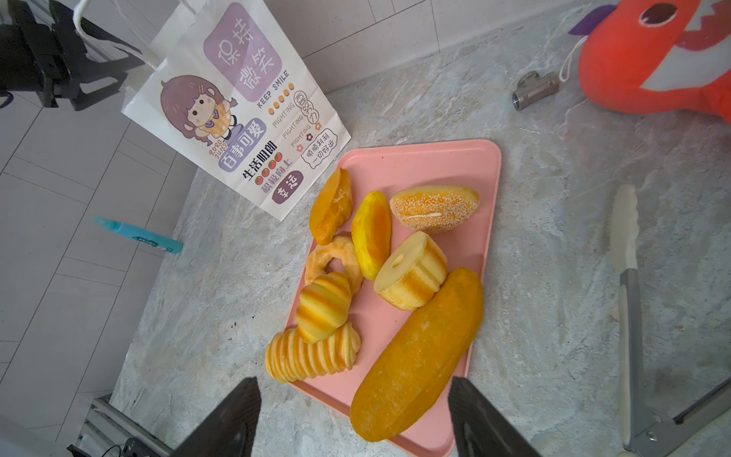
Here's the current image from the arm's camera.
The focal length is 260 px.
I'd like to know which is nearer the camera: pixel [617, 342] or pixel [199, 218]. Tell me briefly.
Pixel [617, 342] is in front.
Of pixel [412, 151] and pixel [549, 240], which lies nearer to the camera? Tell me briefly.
It looks like pixel [549, 240] is nearer.
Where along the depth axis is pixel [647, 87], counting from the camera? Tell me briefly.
24.0 centimeters or so.
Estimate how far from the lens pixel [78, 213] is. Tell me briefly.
It's about 60.3 centimeters away.
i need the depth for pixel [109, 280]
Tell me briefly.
Depth: 65.0 centimeters.
